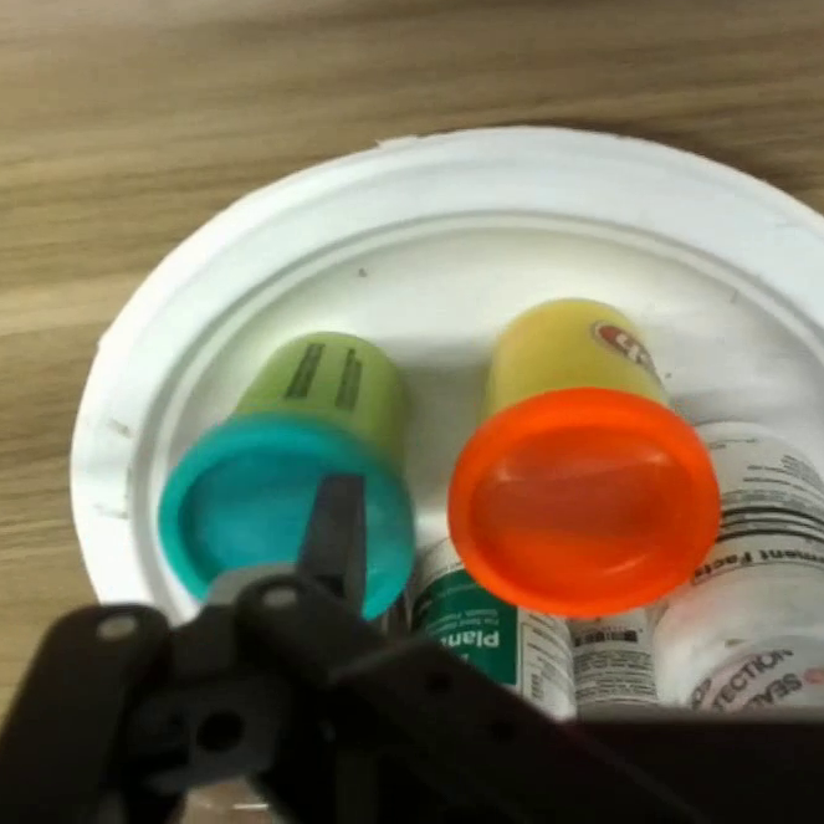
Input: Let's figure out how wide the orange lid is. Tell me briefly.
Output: Just about 49 mm.
